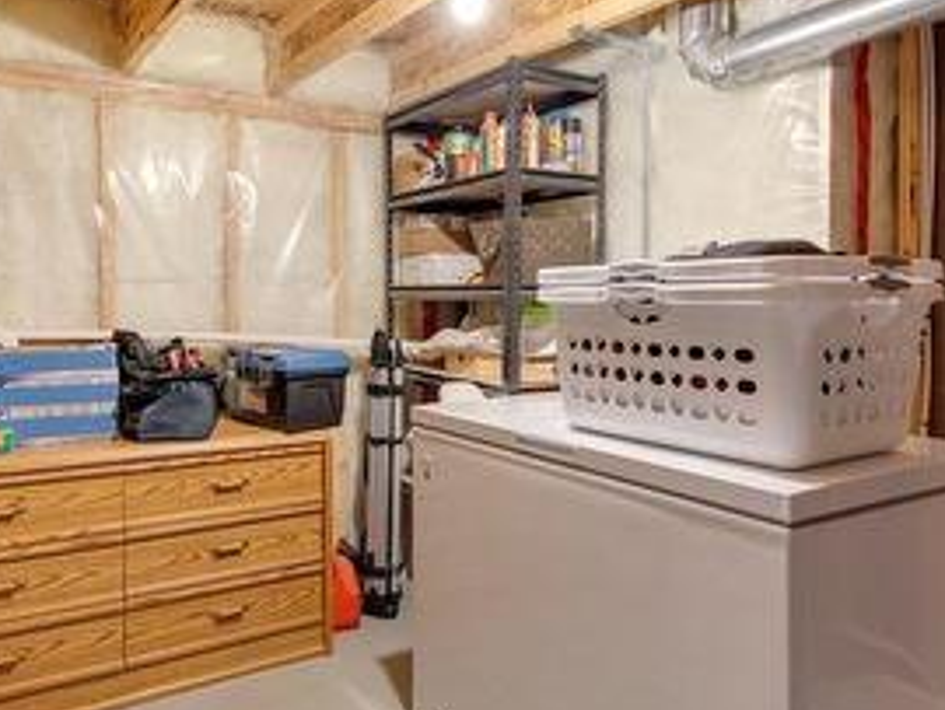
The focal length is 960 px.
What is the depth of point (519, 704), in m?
1.727
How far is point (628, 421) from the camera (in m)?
1.637
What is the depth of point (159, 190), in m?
2.988
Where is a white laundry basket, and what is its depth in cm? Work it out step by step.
Pixel: (743, 351)
Edges: (561, 348), (918, 355)
Size in the image = sqrt((918 - 561)^2 + (355 - 348)^2) = 357 px
Actual size ≈ 54.4 cm
Distance from the camera = focal length * actual size / size in the image = 960 * 54.4 / 357 = 146.3 cm
